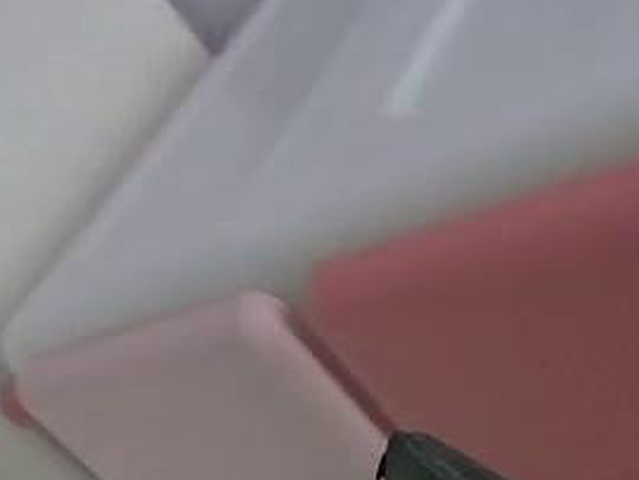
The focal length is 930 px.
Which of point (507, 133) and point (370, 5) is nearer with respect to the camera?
point (507, 133)

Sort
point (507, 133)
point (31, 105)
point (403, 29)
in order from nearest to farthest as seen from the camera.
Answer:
point (507, 133) → point (403, 29) → point (31, 105)

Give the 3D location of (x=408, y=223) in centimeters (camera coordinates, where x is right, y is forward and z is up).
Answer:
(2.4, 27.3, 0.4)

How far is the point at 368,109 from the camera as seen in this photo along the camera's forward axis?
34.1 cm

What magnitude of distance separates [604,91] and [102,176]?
0.426 metres

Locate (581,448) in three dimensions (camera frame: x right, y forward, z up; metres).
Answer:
(0.077, 0.284, -0.062)

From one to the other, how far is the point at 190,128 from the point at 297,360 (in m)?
0.222

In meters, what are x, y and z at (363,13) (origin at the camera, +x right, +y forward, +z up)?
(0.018, 0.444, 0.102)

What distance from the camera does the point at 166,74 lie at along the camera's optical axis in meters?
0.680

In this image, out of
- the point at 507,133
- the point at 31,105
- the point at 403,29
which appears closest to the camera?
the point at 507,133

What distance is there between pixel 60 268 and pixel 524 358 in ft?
0.872

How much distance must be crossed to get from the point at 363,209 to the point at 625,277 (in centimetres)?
8.0

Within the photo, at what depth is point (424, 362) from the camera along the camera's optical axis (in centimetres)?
28.3

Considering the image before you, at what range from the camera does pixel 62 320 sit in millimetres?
400

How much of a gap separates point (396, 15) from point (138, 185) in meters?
0.162

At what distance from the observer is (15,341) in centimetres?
43.2

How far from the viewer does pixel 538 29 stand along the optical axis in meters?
0.296

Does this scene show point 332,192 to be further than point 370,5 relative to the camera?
No

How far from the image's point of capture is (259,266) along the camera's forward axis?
0.312 m

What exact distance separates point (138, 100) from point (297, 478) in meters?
0.362

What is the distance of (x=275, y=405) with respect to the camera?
336 millimetres

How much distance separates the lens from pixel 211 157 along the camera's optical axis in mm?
428
